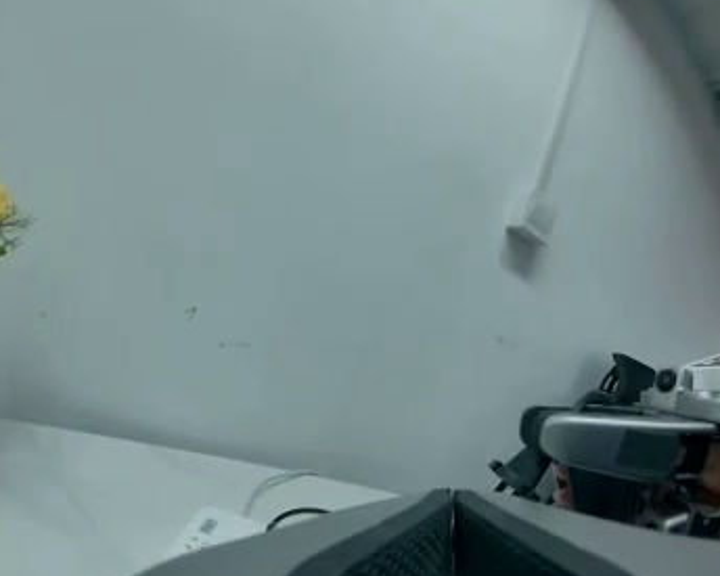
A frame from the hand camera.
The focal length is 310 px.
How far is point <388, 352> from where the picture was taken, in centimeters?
56 cm

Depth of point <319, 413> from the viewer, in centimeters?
53 cm

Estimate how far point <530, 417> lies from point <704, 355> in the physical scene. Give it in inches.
73 in

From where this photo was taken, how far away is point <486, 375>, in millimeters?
616 mm

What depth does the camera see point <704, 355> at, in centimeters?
97 cm

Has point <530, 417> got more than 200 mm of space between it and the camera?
nope

